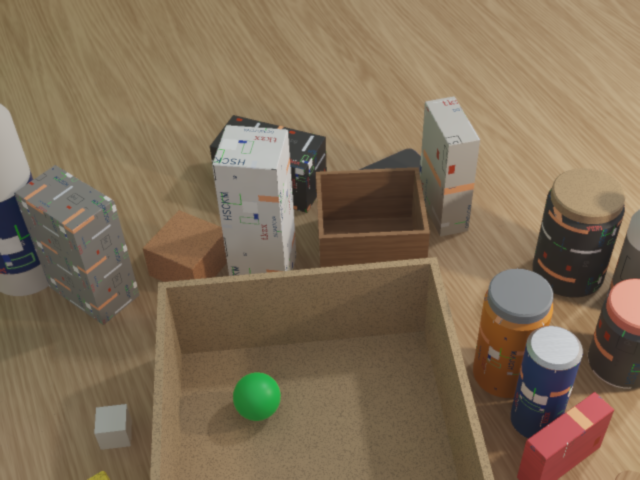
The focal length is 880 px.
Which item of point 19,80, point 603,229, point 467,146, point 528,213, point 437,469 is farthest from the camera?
point 19,80

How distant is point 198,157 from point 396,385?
1.562 feet

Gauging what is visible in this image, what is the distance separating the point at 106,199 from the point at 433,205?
1.372ft

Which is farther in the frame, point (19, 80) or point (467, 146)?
point (19, 80)

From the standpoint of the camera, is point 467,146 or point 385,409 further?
point 467,146

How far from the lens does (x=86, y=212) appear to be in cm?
95.9

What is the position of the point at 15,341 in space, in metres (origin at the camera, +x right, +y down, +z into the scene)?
(-0.360, 0.120, 1.043)

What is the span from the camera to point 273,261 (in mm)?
1040

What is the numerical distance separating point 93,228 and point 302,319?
25.1cm

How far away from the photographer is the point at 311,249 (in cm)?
113.3

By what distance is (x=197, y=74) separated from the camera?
55.41 inches

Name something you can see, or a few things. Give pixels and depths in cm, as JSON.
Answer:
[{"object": "can", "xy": [545, 379], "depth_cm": 85.0}]

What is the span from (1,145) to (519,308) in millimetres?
569

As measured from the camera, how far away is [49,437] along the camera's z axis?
95.1cm

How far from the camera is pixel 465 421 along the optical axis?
0.832 metres

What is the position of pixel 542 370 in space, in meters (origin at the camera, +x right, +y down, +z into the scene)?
(0.213, 0.125, 0.844)

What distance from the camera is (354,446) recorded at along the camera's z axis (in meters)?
0.929

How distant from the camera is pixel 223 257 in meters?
1.106
